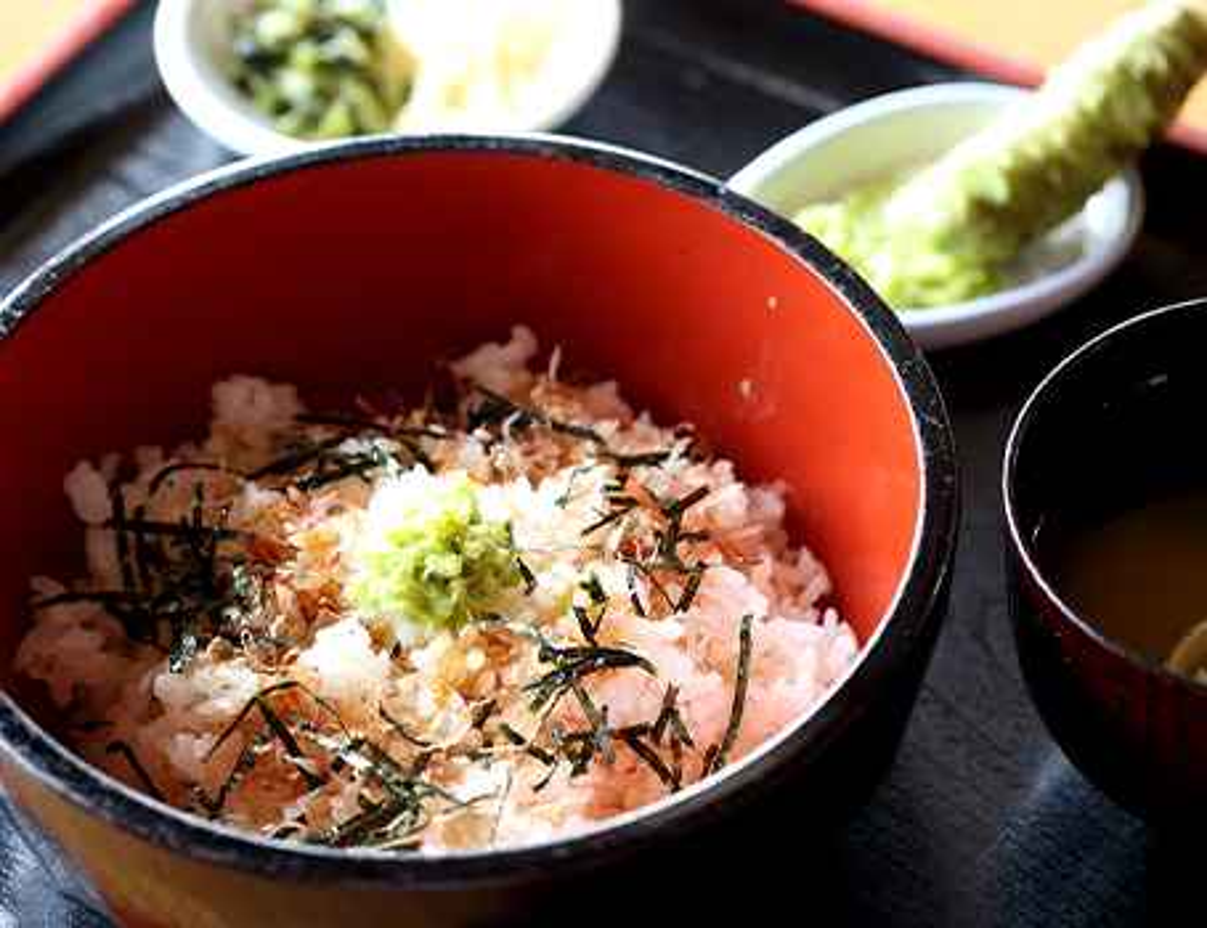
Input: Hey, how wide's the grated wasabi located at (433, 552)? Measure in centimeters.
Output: About 2.5 cm.
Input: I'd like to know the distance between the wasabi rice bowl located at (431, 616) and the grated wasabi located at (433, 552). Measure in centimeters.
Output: About 1.0 cm.
